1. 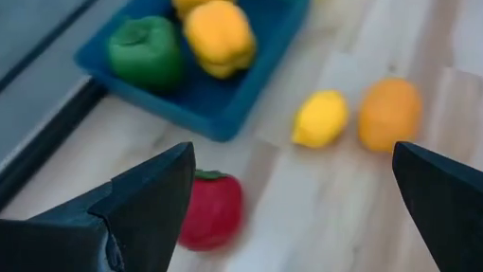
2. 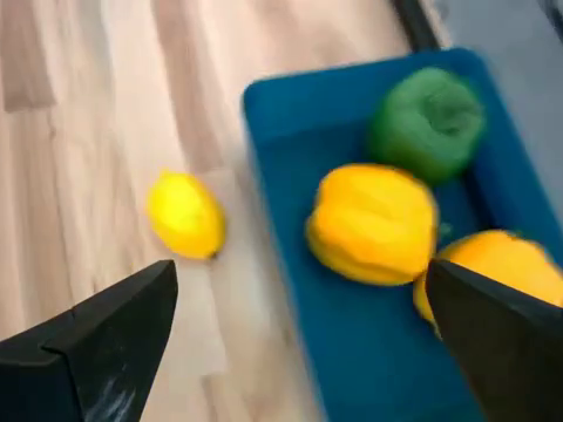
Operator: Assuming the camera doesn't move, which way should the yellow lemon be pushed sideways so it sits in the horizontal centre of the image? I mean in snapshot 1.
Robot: left
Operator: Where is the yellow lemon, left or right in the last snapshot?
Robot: left
